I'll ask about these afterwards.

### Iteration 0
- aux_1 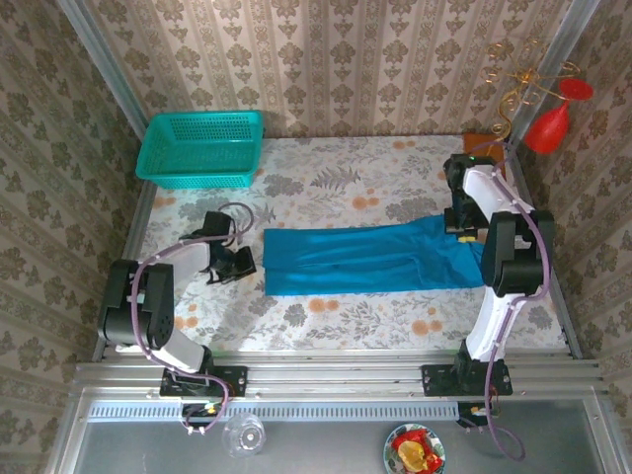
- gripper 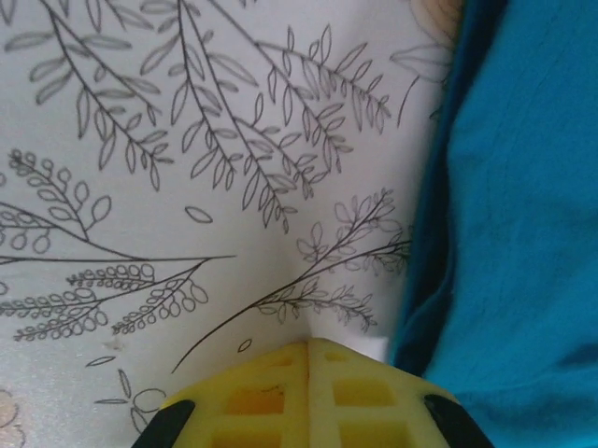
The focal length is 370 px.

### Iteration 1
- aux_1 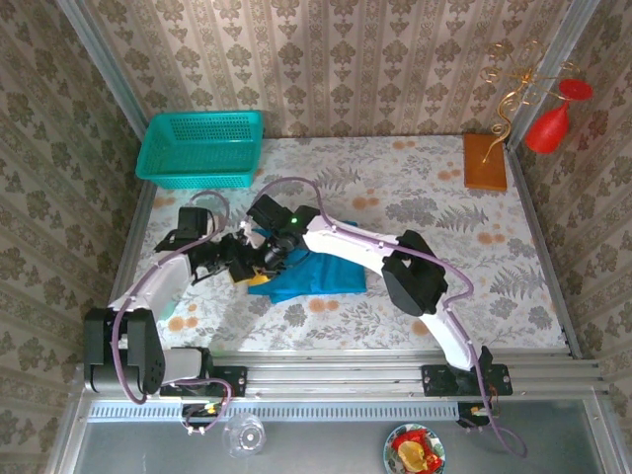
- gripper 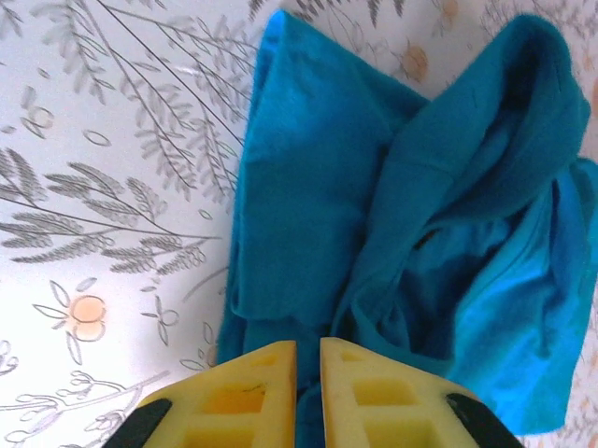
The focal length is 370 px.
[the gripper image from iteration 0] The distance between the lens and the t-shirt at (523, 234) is 10cm.
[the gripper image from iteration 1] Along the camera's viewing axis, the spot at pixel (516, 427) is 26cm out.
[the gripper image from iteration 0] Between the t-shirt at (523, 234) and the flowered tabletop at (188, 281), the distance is 9cm.
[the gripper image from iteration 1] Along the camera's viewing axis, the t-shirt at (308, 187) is 16cm out.
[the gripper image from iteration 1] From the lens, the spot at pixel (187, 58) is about 14cm away.
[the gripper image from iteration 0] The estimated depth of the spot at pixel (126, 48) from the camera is 6cm.
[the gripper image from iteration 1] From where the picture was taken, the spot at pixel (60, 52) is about 12cm away.
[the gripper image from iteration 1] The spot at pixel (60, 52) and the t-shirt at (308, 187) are 10cm apart.
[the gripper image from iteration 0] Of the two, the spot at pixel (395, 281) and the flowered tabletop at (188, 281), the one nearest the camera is the flowered tabletop at (188, 281).
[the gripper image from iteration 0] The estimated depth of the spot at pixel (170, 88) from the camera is 6cm.
